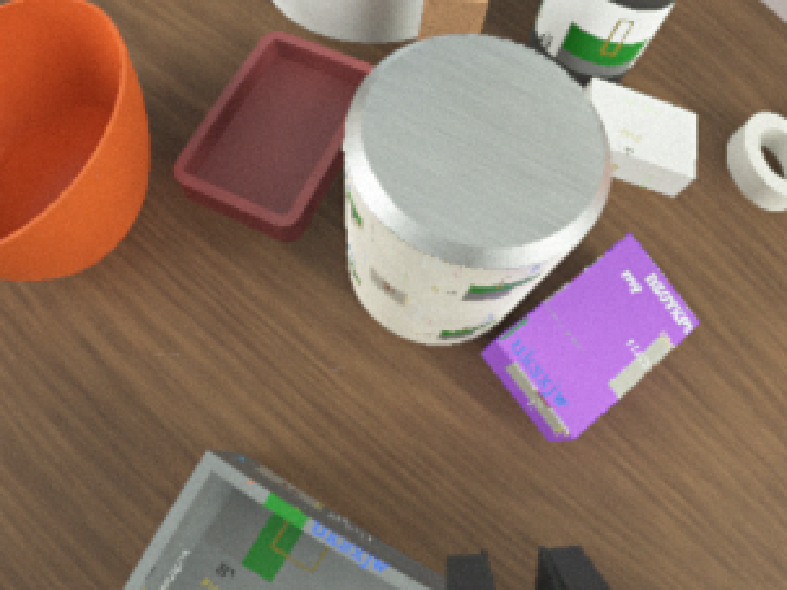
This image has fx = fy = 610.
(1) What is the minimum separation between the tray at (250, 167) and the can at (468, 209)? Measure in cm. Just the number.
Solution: 2.0
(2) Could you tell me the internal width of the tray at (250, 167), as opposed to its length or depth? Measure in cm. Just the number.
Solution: 5.2
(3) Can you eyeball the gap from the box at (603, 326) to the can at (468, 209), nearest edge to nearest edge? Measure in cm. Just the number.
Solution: 0.6
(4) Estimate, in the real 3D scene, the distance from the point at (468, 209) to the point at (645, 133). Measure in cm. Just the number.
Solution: 15.7
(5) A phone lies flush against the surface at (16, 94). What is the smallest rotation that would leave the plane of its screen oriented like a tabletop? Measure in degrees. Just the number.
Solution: 75
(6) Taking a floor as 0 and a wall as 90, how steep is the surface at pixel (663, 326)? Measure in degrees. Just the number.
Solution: 0
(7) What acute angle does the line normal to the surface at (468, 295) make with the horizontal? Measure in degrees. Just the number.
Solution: 0
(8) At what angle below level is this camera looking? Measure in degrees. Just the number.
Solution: 74
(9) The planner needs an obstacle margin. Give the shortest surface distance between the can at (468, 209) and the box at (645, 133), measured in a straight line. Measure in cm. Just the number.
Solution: 4.7
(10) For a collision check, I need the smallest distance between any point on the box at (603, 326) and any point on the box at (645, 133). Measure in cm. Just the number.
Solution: 4.2
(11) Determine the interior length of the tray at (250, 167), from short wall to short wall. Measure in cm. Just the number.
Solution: 7.9
